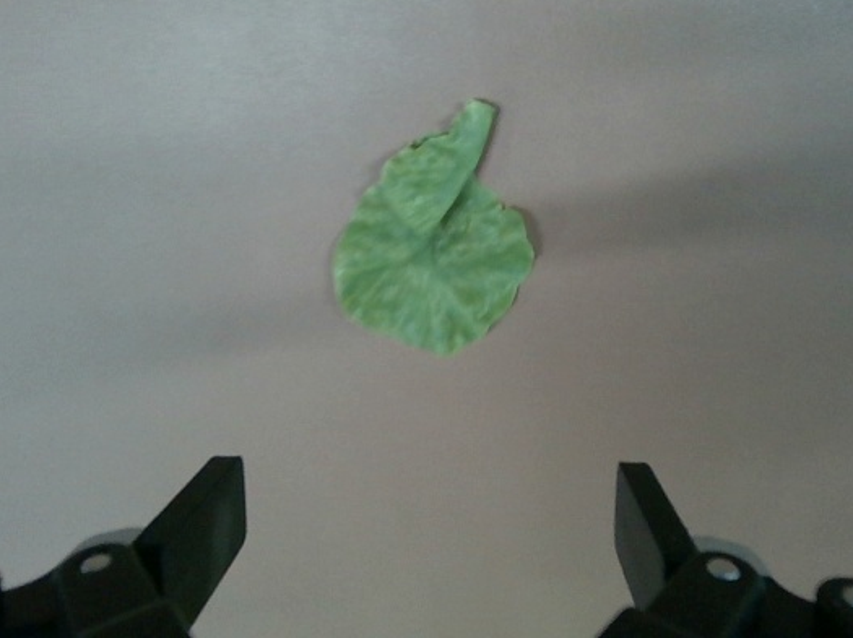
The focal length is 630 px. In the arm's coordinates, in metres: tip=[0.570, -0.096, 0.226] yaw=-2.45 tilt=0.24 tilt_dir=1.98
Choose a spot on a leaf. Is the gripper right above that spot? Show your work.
Leaf: pixel (431, 260)
Spot straight below the gripper: (477, 249)
Offset right in the image: about -0.027 m
Offset up in the image: about -0.006 m
Image right, in the arm's axes = (cos(yaw), sin(yaw)) = (cos(-2.45), sin(-2.45)) = (-0.770, -0.638)
Image up, in the arm's axes = (-sin(yaw), cos(yaw)) = (0.638, -0.770)
Move = offset right * image right + offset up * image up = -0.027 * (-0.770, -0.638) + (-0.006) * (0.638, -0.770) = (0.017, 0.022) m
Goal = tip + move = (0.570, -0.096) + (0.017, 0.022) = (0.587, -0.074) m
Distance to move = sqrt(0.017^2 + 0.022^2) = 0.028 m
Lined up (within 0.02 m)? 0.028 >= 0.02, so no
